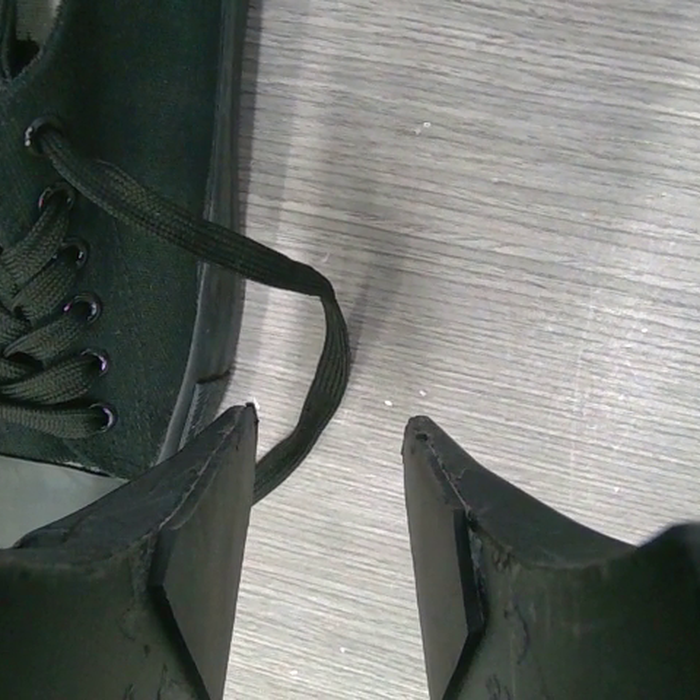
What's the distance between the gripper's fingertips and the shoe at 96,261 in centimetres? Number only.

7.3

